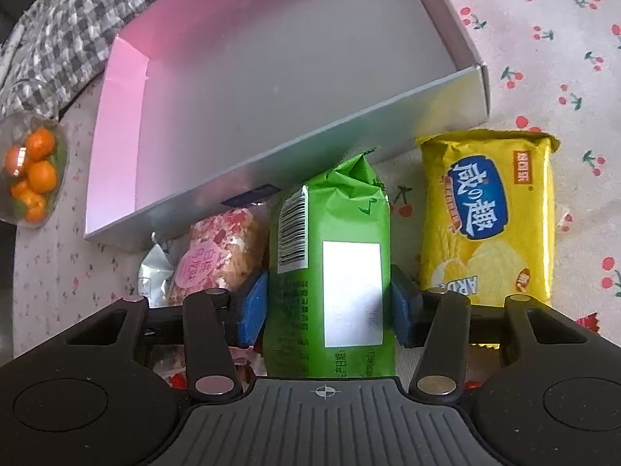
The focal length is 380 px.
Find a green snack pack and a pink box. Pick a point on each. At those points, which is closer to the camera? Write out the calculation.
Green snack pack: at (330, 236), depth ≈ 11.6 cm
Pink box: at (319, 44), depth ≈ 23.0 cm
Compare the depths: 11.6 < 23.0
Closer: green snack pack
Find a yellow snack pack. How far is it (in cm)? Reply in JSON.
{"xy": [487, 245], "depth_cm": 13.0}
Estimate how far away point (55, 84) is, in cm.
35.2
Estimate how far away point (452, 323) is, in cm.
7.6
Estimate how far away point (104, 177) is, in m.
0.241
